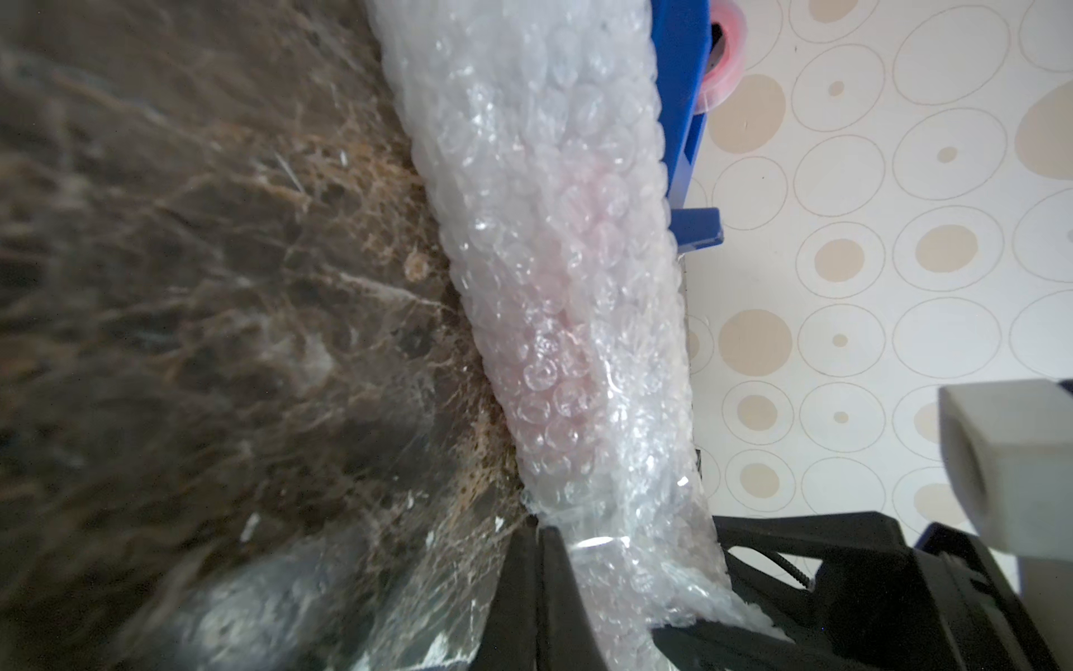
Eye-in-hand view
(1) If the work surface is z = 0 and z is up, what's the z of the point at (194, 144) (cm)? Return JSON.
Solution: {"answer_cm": 0.0}
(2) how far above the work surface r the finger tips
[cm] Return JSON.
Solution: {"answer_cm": 2.6}
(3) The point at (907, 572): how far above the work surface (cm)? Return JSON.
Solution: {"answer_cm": 12.3}
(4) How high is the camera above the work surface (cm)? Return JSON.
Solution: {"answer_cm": 7.6}
